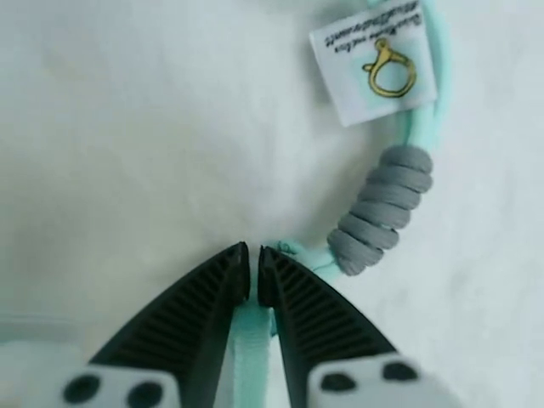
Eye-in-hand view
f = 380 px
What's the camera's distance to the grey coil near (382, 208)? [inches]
The camera is 4.6 in from the grey coil near (382, 208).
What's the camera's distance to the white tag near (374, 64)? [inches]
The camera is 4.6 in from the white tag near (374, 64).
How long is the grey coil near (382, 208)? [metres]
I'd say 0.045 m.
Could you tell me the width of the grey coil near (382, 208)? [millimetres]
Something like 17 mm.
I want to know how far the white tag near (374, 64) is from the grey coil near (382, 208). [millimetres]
Roughly 44 mm in a straight line.
